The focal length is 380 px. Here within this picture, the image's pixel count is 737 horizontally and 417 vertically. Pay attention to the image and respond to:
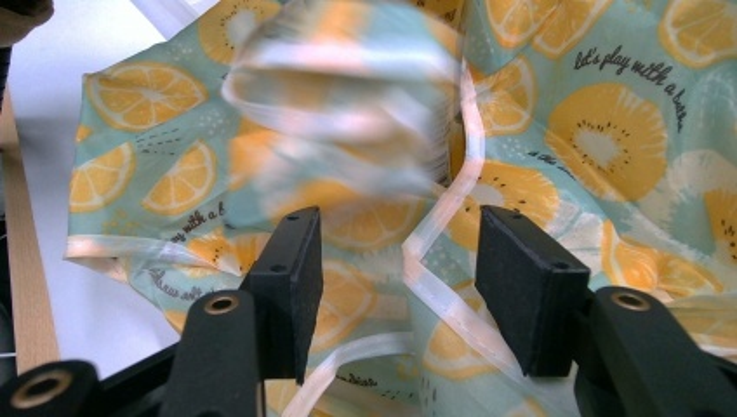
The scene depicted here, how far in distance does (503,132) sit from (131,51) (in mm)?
335

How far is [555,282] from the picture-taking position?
0.219 feet

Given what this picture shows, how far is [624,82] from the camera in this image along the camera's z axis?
0.125m

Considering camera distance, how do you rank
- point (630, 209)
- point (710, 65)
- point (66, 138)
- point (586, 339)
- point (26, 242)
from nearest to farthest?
point (586, 339)
point (710, 65)
point (630, 209)
point (26, 242)
point (66, 138)

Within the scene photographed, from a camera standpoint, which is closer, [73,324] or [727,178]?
[727,178]

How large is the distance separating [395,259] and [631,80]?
0.324ft

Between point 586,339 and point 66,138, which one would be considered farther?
point 66,138

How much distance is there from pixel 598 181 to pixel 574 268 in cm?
9.0

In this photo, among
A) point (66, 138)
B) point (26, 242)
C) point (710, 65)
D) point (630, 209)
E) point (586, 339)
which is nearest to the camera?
point (586, 339)

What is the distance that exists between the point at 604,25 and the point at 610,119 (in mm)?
32

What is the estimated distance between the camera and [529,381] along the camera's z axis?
72 millimetres

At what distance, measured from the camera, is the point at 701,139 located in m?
0.113

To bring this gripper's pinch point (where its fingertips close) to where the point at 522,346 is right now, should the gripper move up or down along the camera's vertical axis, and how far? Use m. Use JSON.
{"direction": "down", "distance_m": 0.021}

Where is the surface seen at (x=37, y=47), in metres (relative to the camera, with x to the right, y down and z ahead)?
(-0.310, -0.151, 0.353)

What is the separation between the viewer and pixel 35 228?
219 millimetres

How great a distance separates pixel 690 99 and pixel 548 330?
9.5 cm

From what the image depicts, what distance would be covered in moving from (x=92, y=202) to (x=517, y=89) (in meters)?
0.187

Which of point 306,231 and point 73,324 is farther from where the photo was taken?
point 73,324

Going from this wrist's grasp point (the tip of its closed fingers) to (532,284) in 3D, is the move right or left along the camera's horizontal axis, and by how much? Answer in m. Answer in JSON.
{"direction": "right", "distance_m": 0.022}

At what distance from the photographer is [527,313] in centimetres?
7.3

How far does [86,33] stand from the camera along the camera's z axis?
0.360 m

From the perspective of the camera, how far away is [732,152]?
0.108 metres

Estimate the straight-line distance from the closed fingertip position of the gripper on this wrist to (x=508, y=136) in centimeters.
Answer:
7.6

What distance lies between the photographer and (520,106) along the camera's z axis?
6.38 inches

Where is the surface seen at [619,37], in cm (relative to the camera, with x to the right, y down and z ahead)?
(8.2, -5.6, 12.3)

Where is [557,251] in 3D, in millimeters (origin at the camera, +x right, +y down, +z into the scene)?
(37, 8, 73)

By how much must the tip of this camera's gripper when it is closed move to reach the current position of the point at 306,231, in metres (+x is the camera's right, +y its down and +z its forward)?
(-0.022, -0.001, -0.029)
